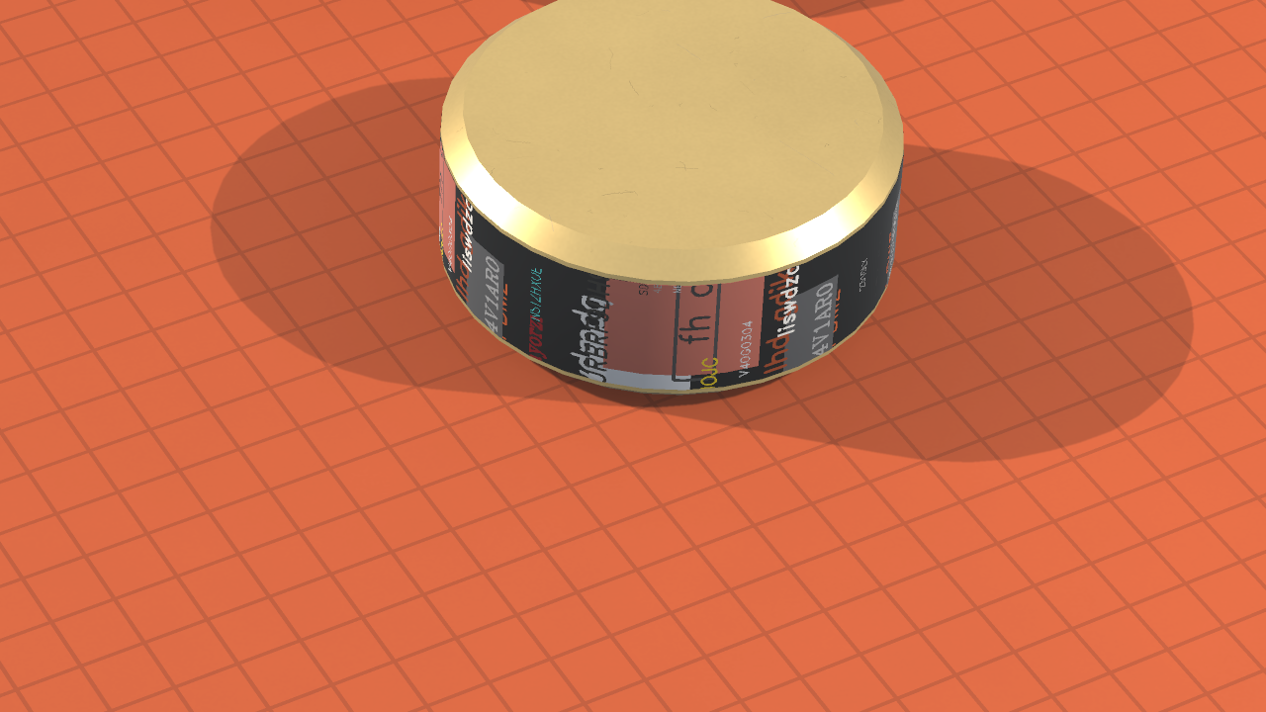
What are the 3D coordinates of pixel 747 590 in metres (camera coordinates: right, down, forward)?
(0.020, 0.041, 0.854)

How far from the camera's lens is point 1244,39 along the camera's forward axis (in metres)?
0.974

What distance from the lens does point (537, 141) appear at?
34.96 inches

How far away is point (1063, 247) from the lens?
0.925 metres

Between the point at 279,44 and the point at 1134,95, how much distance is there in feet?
0.551

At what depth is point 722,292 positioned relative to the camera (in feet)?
2.854

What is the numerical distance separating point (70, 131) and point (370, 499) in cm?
11.7

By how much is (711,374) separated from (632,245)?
0.031 m

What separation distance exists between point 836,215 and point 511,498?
77mm

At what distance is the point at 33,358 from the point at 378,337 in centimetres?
6.3

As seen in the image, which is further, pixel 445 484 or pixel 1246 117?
pixel 1246 117

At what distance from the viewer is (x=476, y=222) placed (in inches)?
34.74

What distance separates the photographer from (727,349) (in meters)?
0.880

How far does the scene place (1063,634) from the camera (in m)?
0.849

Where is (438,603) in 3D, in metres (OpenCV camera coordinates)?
(-0.034, 0.043, 0.849)

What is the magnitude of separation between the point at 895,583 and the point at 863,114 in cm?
9.3

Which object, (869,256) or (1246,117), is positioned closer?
(869,256)

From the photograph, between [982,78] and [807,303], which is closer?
[807,303]

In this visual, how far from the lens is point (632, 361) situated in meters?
0.881

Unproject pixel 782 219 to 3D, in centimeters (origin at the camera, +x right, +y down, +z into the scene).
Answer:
(2.7, -2.4, 87.4)

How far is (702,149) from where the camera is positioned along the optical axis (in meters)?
0.888
